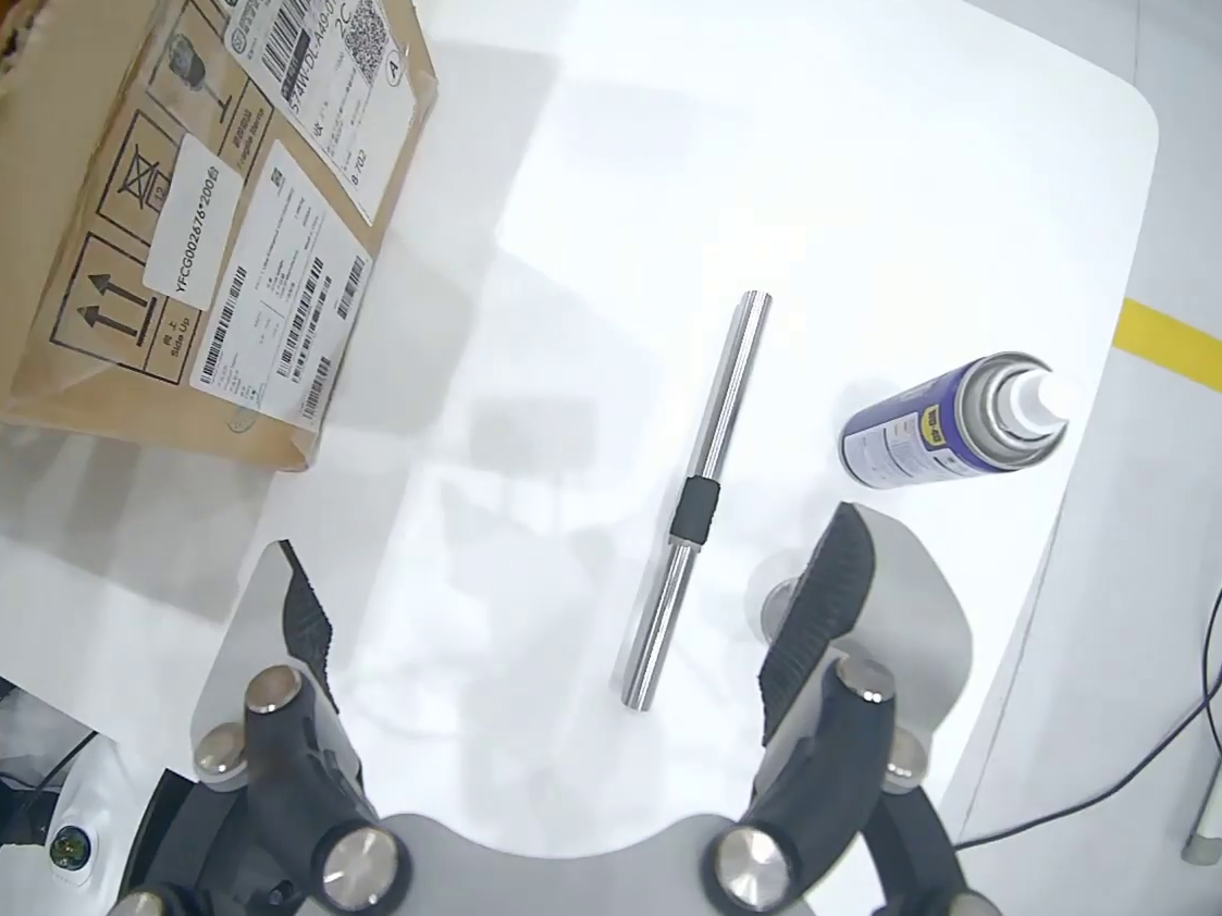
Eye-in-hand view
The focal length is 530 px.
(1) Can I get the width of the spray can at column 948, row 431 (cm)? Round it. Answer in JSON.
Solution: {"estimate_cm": 4}
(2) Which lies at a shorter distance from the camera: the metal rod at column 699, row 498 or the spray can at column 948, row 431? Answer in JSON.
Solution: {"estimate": "spray can"}
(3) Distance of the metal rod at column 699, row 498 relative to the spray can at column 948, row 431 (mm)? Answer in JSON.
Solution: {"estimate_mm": 111}
